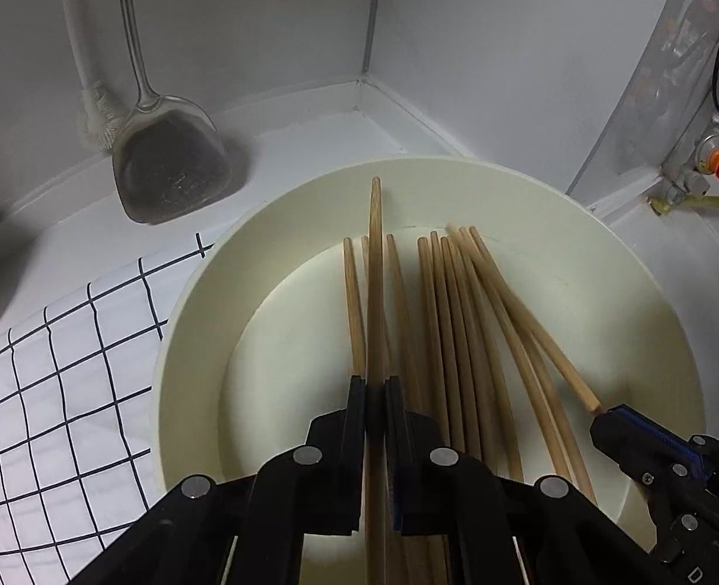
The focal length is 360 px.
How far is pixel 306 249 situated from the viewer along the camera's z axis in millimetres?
217

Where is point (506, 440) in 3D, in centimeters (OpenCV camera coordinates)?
(8.0, 8.2, 17.3)

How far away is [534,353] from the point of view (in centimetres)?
20.0

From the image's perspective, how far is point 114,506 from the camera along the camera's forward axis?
0.498 ft

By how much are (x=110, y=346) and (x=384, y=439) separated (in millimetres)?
202

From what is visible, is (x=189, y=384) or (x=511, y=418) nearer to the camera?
(x=189, y=384)

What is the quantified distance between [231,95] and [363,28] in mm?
156

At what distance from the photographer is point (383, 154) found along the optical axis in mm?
337

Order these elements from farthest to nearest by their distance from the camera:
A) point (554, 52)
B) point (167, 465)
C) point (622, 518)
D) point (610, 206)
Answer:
point (610, 206) → point (554, 52) → point (622, 518) → point (167, 465)

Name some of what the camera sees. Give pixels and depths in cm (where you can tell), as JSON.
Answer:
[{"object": "checked cloth", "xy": [25, 403]}, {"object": "single chopstick", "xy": [376, 269]}, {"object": "metal spatula", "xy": [171, 164], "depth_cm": 23.0}]

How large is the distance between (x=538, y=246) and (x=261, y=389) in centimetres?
20.8

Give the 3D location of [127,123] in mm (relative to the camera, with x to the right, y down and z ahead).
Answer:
(-175, -126, 205)

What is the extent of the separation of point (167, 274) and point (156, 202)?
68mm

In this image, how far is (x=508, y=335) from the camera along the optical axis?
20.7cm

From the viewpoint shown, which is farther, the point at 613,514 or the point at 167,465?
the point at 613,514

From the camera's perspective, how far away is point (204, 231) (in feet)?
0.78

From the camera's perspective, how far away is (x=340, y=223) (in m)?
0.22

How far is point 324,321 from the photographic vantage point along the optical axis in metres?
0.21
